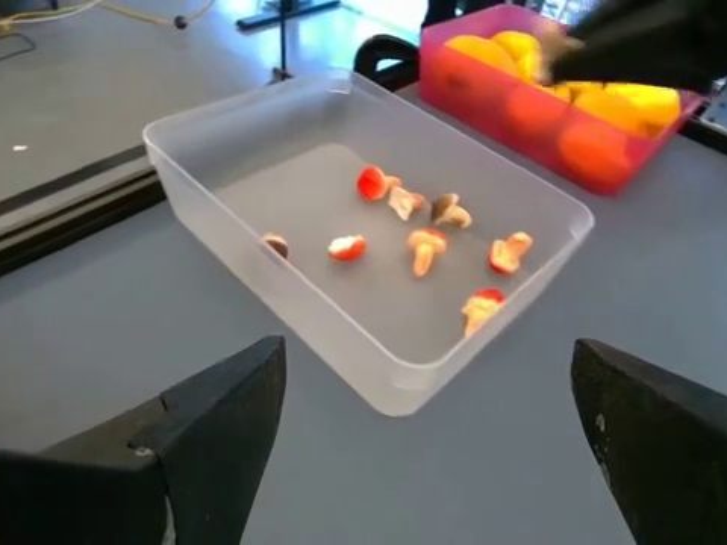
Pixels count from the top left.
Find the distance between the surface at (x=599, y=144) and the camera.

42.4 cm or so.

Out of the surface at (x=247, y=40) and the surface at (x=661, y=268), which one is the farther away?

The surface at (x=247, y=40) is farther.

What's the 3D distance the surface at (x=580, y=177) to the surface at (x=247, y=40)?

264.7 cm

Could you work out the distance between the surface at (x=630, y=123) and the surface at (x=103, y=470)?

That's roughly 52.3 cm.

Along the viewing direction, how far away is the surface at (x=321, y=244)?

I'd estimate 36.1 cm.

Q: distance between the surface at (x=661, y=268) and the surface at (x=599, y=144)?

12.0 cm or so.

